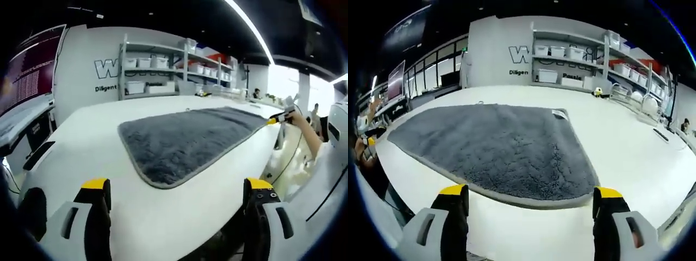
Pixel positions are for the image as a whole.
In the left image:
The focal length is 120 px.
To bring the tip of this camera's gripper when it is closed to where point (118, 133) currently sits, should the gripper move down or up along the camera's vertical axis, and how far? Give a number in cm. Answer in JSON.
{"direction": "up", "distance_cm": 4.1}

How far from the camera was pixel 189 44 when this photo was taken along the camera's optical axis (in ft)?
7.99

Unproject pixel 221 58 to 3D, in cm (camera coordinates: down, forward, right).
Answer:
(-331.5, 425.2, 205.6)

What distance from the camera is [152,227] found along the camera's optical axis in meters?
0.09

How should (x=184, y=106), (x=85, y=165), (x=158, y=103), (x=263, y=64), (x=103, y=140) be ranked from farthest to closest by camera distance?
1. (x=263, y=64)
2. (x=158, y=103)
3. (x=184, y=106)
4. (x=103, y=140)
5. (x=85, y=165)

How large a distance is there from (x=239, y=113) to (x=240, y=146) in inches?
15.74

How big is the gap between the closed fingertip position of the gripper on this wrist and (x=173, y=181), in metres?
0.04

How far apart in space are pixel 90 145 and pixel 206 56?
472.5 cm

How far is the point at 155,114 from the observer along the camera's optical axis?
0.50 metres

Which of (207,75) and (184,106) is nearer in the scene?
(184,106)

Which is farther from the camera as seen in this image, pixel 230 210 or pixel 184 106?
pixel 184 106

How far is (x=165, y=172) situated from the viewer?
0.547 feet

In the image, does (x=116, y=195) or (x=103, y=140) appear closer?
(x=116, y=195)

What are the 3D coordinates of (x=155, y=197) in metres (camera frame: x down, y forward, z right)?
(0.087, 0.130, -0.028)

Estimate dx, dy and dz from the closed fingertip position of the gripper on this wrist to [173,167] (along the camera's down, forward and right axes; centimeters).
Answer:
(0.9, 5.3, -0.2)

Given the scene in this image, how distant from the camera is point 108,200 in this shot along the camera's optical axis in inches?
3.09

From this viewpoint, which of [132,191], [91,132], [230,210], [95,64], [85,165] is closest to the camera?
[230,210]

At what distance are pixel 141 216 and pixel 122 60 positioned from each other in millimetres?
2305

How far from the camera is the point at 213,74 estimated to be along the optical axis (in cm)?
332.0

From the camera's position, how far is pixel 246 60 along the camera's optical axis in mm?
4768

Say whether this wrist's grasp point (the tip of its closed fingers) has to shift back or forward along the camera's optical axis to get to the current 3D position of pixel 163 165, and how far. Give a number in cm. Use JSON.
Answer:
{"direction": "forward", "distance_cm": 5.7}

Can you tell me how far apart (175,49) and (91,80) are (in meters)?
2.08

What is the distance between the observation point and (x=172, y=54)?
272.0cm

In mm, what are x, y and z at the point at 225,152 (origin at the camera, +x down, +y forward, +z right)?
(49, 232, 107)

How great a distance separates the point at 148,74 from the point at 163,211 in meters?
3.07

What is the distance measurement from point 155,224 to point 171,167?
96 mm

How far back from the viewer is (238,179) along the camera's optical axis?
156 mm
